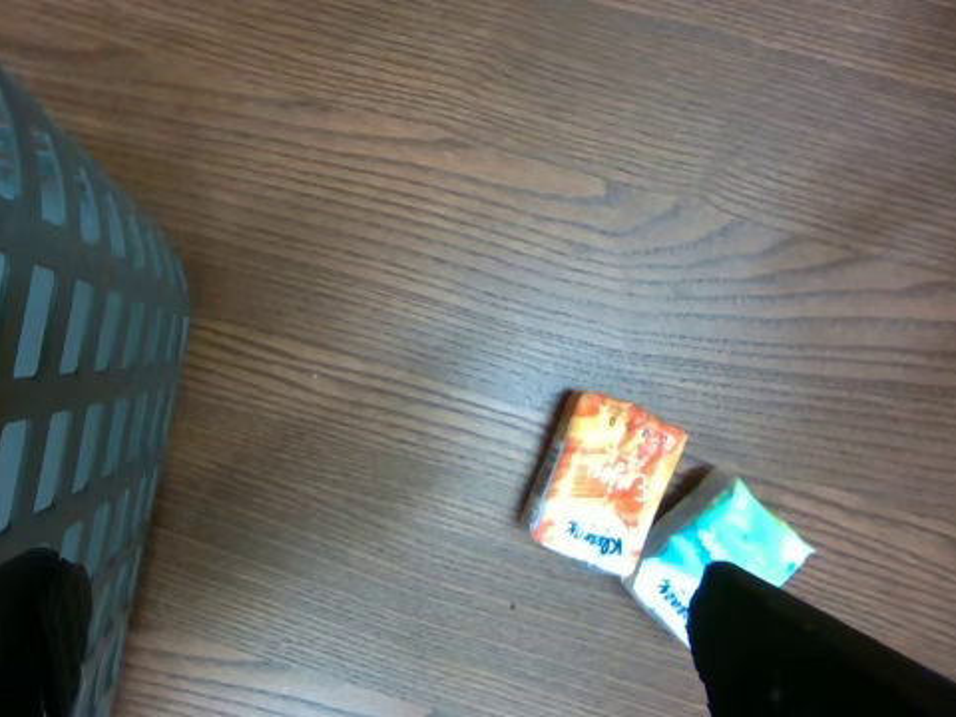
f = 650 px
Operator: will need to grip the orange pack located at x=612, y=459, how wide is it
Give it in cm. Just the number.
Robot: 5.5
